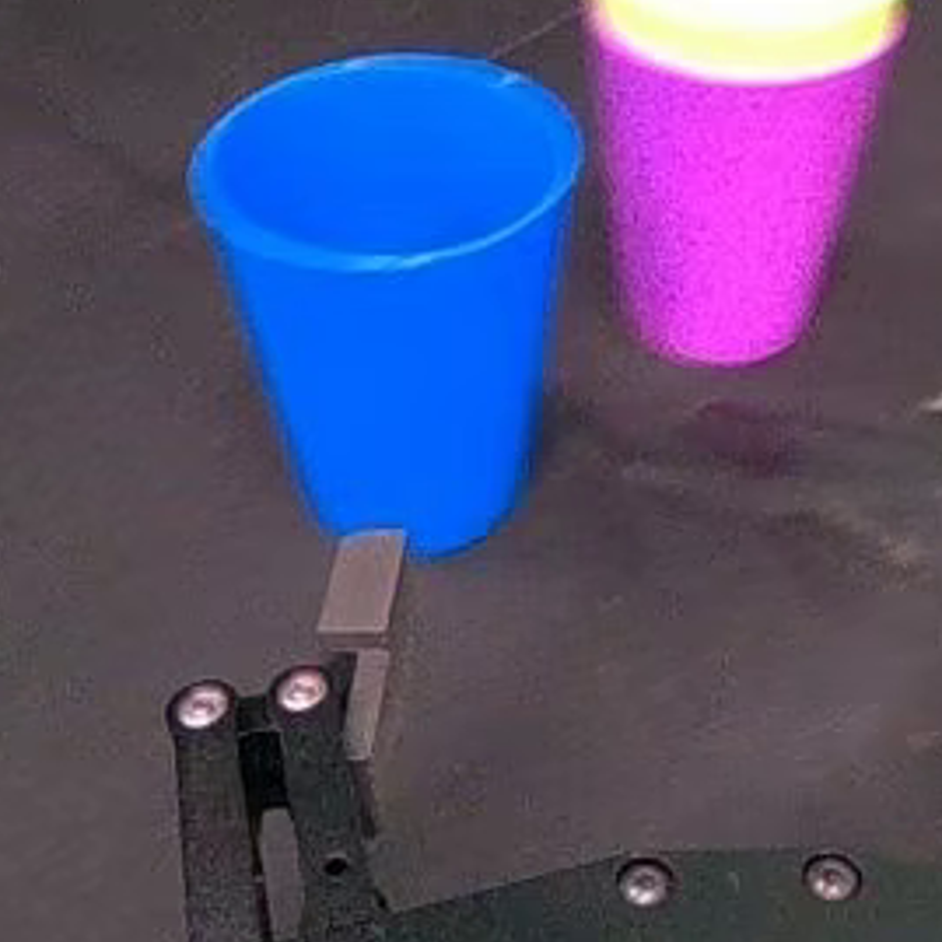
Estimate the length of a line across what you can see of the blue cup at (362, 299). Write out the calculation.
Actual size: about 9.3 cm
Endpoints: (323, 527), (405, 55)
Size in pixels = sqrt((405 - 323)^2 + (527 - 55)^2) = 479 px
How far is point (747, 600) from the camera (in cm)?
26.5
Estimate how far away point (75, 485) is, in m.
0.283
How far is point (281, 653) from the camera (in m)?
0.252
